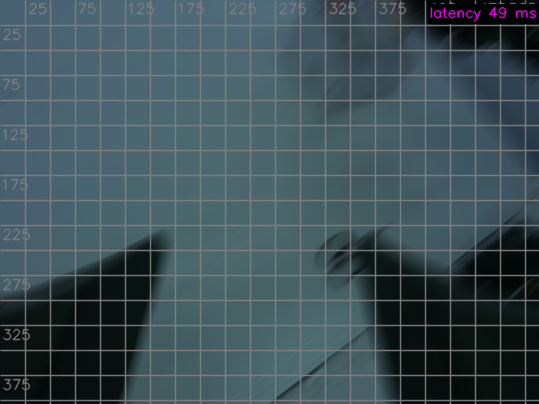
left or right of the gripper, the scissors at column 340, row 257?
right
